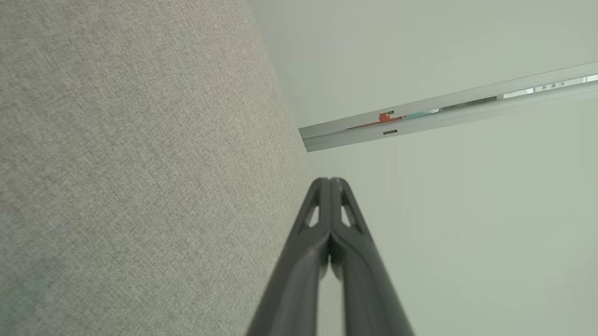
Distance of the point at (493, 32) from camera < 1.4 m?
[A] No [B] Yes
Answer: B
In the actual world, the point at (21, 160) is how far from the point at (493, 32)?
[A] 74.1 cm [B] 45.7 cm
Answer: A
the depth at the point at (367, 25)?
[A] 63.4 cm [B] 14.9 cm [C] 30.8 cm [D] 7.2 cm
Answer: A
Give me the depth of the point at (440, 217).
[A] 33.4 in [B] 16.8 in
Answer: A
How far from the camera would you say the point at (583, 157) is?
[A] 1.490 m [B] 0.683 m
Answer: B
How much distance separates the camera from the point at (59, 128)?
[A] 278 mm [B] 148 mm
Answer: B
